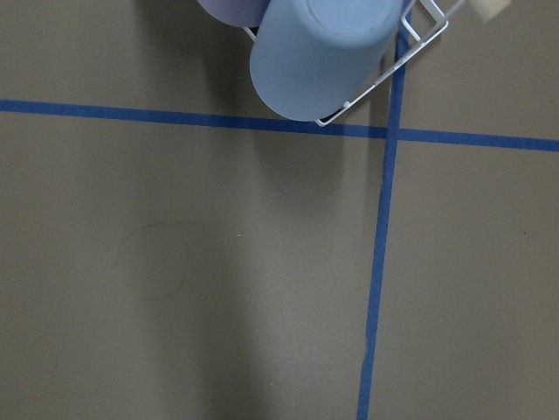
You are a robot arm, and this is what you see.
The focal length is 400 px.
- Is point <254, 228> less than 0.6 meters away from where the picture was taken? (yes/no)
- Yes
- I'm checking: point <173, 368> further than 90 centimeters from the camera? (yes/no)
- No
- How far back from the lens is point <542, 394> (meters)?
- 0.373 meters
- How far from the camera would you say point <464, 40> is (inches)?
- 13.4 inches
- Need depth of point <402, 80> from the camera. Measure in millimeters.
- 343 millimeters
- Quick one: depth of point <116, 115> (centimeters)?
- 34.4 centimeters
